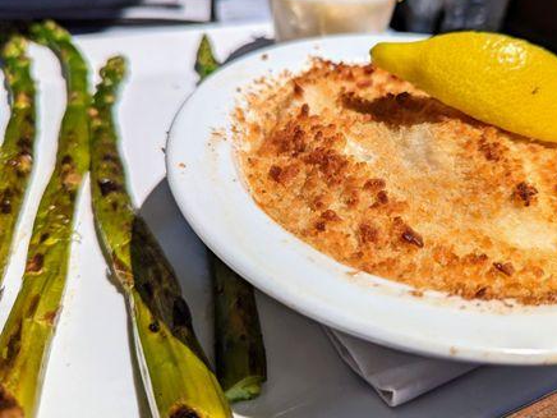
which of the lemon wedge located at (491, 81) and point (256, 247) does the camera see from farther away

Probably the lemon wedge located at (491, 81).

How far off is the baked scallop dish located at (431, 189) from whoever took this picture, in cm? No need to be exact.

It's 26cm away.

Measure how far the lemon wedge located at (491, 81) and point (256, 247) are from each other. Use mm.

approx 105mm

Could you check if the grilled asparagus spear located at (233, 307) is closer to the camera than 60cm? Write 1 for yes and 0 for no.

1

